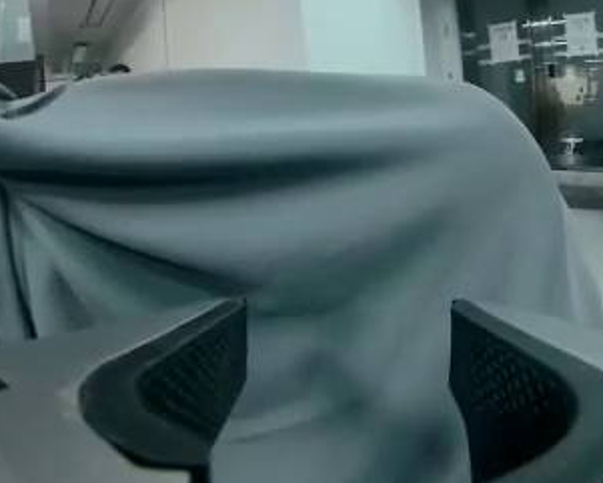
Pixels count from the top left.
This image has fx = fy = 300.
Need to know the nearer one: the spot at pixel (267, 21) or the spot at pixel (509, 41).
spot at pixel (267, 21)
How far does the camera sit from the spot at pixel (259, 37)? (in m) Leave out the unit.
1.53
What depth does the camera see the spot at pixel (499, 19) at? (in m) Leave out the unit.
2.39
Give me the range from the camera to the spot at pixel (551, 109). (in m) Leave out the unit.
2.47
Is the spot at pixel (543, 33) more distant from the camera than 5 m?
No.
